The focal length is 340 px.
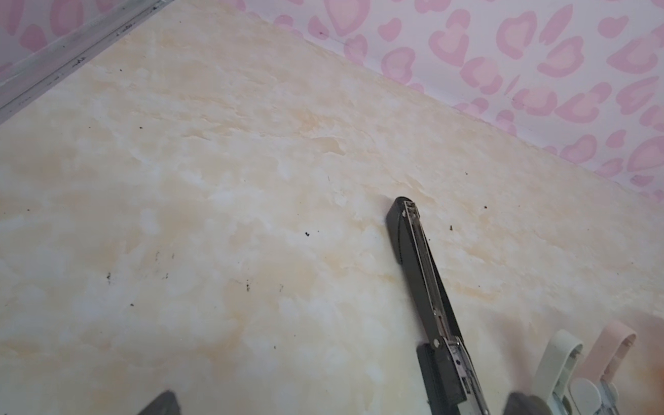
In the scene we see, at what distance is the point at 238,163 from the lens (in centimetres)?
34.4

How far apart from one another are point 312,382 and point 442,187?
28.7 cm

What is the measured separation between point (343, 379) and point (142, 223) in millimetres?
193

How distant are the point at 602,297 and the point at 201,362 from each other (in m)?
0.457

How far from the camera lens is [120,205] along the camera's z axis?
0.901 ft

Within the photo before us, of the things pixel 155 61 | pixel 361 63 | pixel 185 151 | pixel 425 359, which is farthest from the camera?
pixel 361 63

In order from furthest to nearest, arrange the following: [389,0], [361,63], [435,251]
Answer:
[361,63] → [389,0] → [435,251]

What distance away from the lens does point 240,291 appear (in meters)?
0.264

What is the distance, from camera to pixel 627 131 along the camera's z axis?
23.60 inches

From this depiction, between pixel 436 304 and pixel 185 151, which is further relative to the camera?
pixel 185 151

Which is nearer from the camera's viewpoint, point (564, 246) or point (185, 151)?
point (185, 151)

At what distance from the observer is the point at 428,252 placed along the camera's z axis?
0.320 m

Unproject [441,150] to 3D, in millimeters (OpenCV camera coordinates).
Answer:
(157, -77, 490)

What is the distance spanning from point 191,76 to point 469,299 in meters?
0.382

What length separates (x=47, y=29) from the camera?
0.411 metres

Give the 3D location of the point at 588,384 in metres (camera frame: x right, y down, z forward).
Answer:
(0.229, 0.148, 0.295)

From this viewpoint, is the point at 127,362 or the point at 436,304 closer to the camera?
the point at 127,362

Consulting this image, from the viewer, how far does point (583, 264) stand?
0.436 metres

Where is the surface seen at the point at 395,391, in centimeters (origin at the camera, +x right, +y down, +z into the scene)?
(4.9, 13.2, 25.6)

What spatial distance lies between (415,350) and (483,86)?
477 mm

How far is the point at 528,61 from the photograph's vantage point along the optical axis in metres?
0.552

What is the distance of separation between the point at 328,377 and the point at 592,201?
54.0cm

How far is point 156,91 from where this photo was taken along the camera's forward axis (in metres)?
0.368
